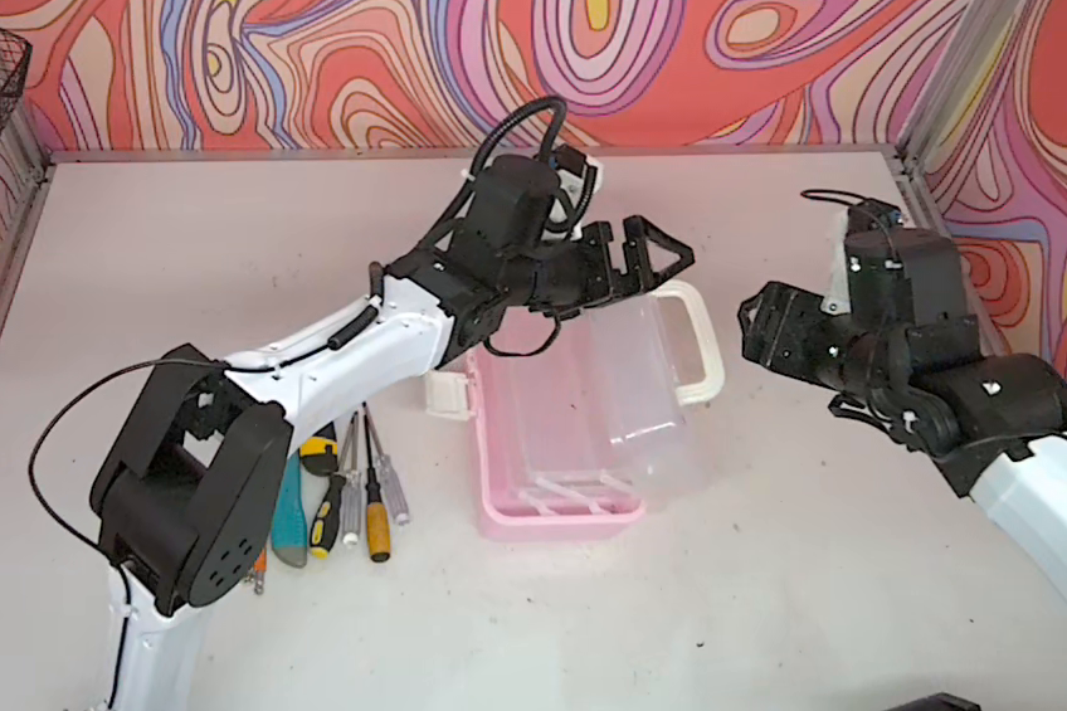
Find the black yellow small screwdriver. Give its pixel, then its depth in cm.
(321, 524), 88.6 cm
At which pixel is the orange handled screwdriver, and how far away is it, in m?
(380, 521), 0.895 m
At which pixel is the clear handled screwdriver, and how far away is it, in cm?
(389, 485), 94.1 cm
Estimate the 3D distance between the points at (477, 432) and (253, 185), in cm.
51.8
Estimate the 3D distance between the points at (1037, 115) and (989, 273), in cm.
20.0
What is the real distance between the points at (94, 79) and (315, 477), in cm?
59.6
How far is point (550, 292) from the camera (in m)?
0.768
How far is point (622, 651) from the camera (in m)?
0.836
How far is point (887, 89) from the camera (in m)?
1.228
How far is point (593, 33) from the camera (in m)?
1.154
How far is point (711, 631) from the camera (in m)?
0.848
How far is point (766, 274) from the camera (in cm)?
112.3
